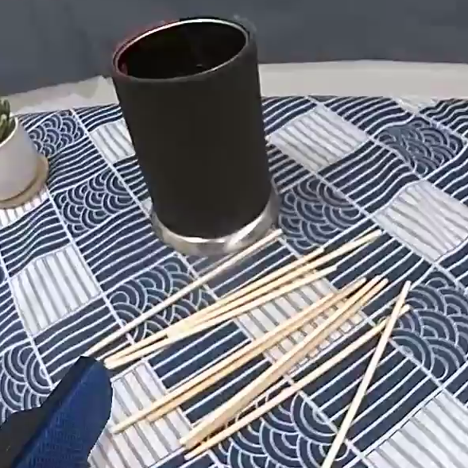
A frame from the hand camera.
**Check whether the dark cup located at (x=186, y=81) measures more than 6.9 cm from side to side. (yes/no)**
Yes

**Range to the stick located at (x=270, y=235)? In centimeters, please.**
Around 41.7 cm

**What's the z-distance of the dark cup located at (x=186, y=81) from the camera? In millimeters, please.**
Around 299 mm

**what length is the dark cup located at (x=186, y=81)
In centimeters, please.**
Around 19.8 cm

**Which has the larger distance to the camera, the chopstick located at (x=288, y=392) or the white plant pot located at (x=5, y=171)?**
The white plant pot

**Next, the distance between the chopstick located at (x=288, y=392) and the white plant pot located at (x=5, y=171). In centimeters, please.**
Around 35.7 cm

